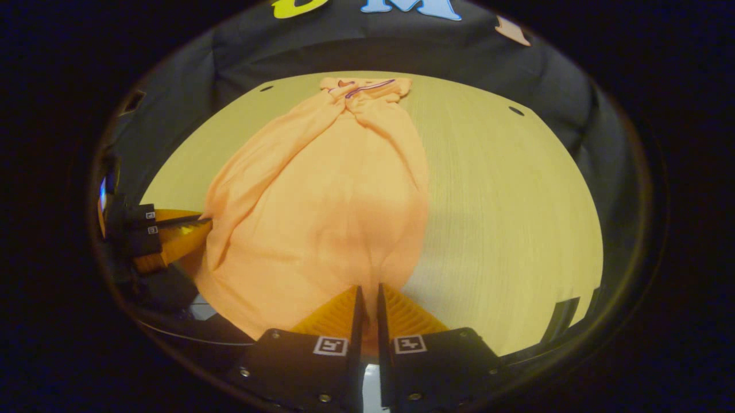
### How far apart are the point at (401, 124) and the point at (271, 329) in real space, point to point? Give it in cm. Digits only.
28.7

### How far into the scene is the point at (297, 302), counting from the camera? Give it in cm. Digits only.
12.2

### what is distance between the point at (297, 302) and the point at (390, 346)
Give it in cm. Digits only.
9.2

### Say whether the point at (401, 124) is located less than 10 cm from the camera that shot this.
no

### Give me the range from the camera to the point at (271, 329). Give it in cm. Digits only.
6.2

### How far does the camera sit from the point at (388, 218)? Give it in cm. Digits only.
16.0

### What's the length of the vector from the point at (308, 101) to the point at (388, 218)? Give it in cm. Digits only.
32.2

